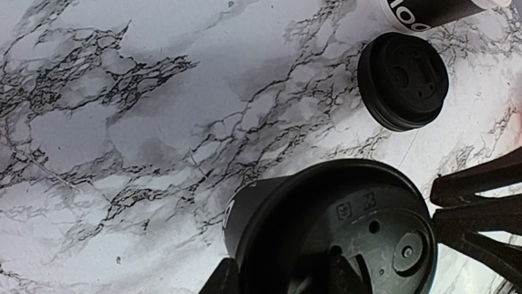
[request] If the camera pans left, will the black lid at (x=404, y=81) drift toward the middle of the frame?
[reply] no
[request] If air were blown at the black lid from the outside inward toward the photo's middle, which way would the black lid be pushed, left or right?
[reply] left
